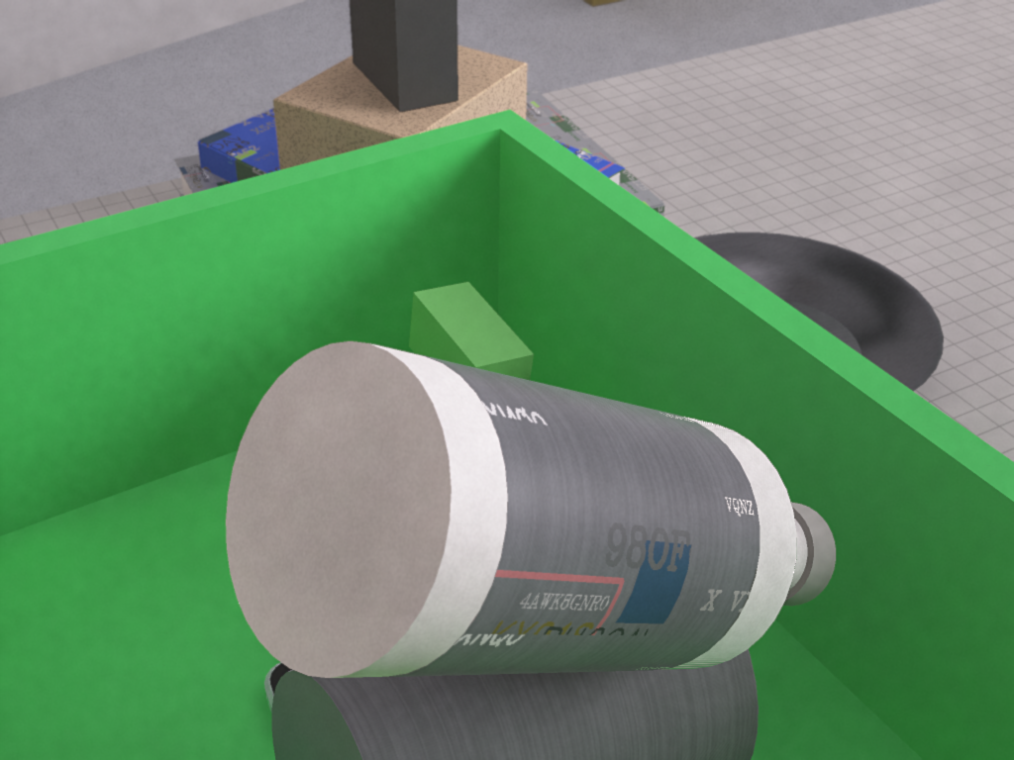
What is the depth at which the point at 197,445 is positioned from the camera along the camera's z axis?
0.54 meters

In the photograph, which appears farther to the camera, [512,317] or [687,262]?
[512,317]

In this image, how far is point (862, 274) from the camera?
0.65 meters

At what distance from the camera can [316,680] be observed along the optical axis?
33.2 cm

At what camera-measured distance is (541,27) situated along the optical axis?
10.916ft

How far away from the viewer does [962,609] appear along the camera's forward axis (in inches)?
15.51

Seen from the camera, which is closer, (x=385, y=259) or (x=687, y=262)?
(x=687, y=262)

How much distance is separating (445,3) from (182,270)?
204mm

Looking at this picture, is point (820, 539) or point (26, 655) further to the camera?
point (26, 655)

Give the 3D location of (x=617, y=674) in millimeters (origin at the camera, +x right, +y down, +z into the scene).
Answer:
(29, 78, 348)

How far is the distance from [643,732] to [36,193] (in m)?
2.51

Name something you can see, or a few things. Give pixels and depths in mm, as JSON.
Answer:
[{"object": "block", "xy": [465, 332], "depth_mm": 469}]

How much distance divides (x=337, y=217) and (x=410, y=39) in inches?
5.43

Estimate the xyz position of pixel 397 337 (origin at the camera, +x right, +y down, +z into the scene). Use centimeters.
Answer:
(-4.8, -1.8, 57.1)

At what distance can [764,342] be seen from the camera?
43.5 centimetres

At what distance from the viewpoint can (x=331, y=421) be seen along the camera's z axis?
0.25 m

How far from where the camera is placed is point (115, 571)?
49.8 centimetres

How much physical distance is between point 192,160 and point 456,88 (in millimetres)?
169
